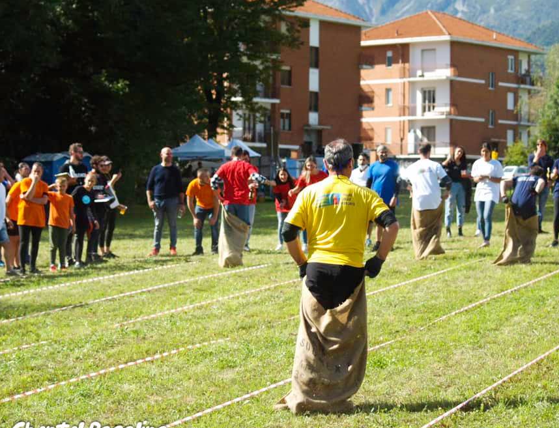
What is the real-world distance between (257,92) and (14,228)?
36089 mm

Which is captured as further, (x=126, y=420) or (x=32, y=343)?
(x=32, y=343)

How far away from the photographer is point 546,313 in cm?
1071

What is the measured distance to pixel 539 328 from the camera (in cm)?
994

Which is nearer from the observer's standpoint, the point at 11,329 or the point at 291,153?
the point at 11,329

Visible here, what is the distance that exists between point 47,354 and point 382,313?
3940mm

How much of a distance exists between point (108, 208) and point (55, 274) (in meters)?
2.24

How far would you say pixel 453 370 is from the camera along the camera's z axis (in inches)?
327

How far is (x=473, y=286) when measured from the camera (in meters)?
12.8

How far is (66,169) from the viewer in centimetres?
1706

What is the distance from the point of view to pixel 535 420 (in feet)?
22.2

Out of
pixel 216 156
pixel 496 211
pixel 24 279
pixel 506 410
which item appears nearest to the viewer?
pixel 506 410

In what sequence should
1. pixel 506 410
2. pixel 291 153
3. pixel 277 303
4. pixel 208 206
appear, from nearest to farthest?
pixel 506 410
pixel 277 303
pixel 208 206
pixel 291 153

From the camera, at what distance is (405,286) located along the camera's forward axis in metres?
12.9

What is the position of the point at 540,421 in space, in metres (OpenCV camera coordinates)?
(1.88, 1.49, 6.74)

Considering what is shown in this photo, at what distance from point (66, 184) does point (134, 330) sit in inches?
256

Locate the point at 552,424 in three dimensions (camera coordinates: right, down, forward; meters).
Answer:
(1.94, 1.49, 6.66)

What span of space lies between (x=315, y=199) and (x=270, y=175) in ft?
138

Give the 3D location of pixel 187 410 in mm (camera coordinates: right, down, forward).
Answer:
(-712, 1531, 7336)

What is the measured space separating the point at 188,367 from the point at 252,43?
40522 millimetres

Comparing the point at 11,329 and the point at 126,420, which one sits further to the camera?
the point at 11,329

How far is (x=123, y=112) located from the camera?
3461 centimetres

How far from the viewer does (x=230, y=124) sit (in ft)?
173
